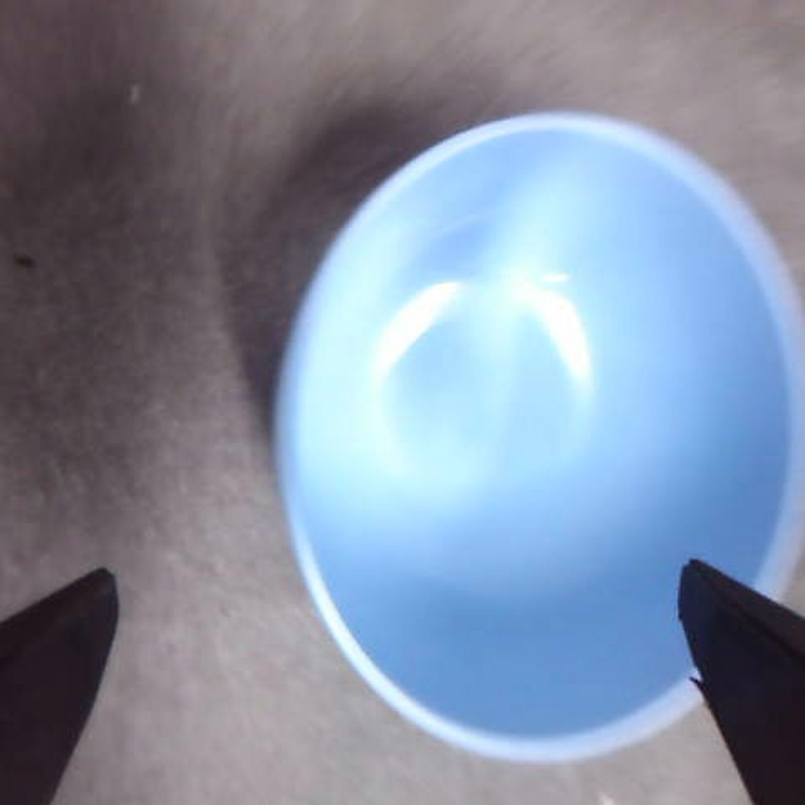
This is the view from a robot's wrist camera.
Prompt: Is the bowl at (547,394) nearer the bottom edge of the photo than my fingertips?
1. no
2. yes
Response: 1. no

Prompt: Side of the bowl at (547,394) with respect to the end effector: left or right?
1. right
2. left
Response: 1. right

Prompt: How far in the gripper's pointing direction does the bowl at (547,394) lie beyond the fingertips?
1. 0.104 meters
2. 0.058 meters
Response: 1. 0.104 meters

